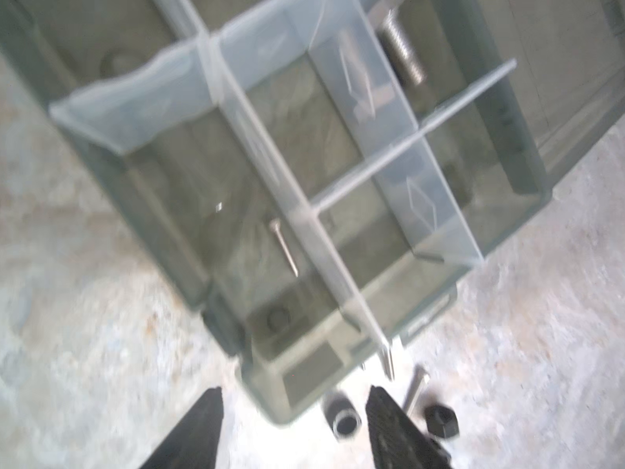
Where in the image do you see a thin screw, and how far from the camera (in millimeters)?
(284, 245), 160 millimeters

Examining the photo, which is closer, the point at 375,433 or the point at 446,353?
the point at 375,433

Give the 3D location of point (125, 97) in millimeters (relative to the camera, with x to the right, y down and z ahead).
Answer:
(-69, -47, 96)

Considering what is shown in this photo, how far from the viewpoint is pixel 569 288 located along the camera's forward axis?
235 millimetres

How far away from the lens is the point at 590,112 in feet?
0.752

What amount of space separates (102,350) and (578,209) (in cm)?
35.5

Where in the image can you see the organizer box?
(143, 215)

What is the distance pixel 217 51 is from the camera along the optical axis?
0.322 ft

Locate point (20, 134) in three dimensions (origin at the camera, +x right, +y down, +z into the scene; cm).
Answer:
(-14.2, -4.6, 12.2)

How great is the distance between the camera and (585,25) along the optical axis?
222mm

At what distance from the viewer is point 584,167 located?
0.233 m

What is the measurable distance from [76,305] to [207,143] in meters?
0.106

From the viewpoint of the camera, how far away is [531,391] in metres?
0.229

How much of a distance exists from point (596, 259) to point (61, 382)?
397 mm

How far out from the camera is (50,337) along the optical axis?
0.417 ft

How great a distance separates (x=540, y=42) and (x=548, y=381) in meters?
0.251

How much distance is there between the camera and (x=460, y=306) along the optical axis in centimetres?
20.3

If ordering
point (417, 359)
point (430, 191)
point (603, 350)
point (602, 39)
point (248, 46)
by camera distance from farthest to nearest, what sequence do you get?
1. point (603, 350)
2. point (602, 39)
3. point (417, 359)
4. point (430, 191)
5. point (248, 46)

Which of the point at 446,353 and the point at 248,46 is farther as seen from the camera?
the point at 446,353
